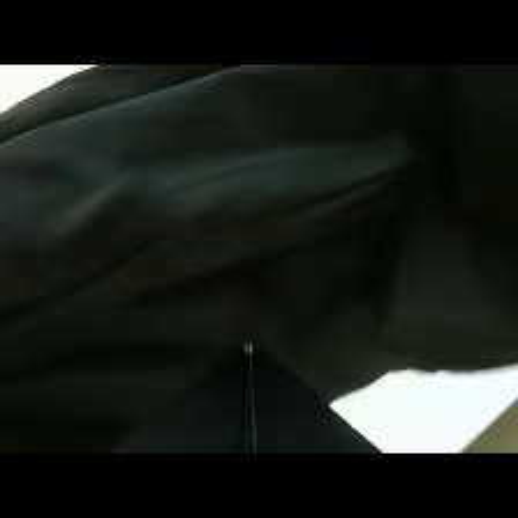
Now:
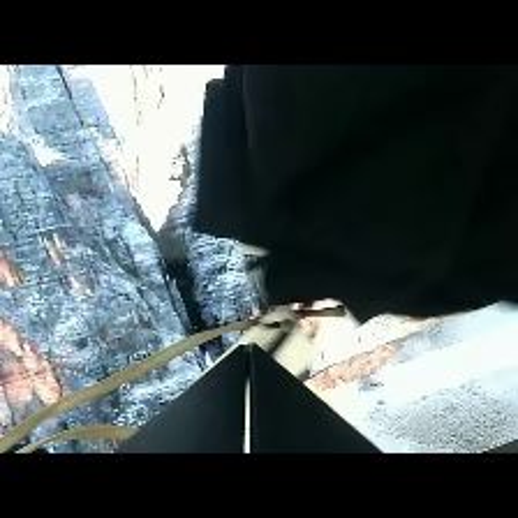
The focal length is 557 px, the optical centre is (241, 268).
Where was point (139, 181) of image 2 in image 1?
out of view
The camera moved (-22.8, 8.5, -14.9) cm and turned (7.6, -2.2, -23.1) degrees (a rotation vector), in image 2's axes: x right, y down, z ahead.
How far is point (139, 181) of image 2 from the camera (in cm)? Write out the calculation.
In image 1: out of view, so can't triangulate
Depth by eye ≈ 36.0 cm
